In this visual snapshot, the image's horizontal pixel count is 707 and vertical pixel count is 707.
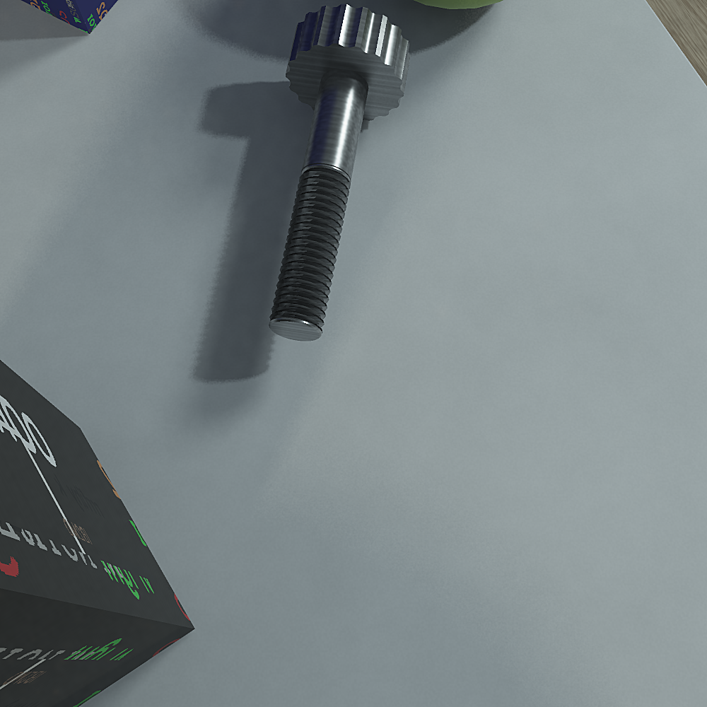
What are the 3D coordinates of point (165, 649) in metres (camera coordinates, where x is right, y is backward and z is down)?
(-0.052, -0.234, 0.081)

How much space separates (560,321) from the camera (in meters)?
0.266

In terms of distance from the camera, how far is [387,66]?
0.261 meters

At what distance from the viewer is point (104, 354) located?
0.263m

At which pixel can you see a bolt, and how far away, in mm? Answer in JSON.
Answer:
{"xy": [343, 83], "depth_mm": 264}

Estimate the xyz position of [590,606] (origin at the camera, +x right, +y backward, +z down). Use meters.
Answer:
(0.066, -0.237, 0.070)

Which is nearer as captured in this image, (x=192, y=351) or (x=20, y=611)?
(x=20, y=611)

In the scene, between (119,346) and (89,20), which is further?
(89,20)

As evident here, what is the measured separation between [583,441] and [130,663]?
0.140 meters

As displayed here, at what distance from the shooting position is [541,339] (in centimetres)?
26.4

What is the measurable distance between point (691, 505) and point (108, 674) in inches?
6.54

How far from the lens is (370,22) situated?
261 mm

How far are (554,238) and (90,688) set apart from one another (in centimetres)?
18.9

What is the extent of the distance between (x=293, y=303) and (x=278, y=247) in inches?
1.59

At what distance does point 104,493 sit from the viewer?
0.739 feet

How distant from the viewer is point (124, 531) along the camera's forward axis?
21.9 centimetres

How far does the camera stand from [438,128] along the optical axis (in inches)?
11.43
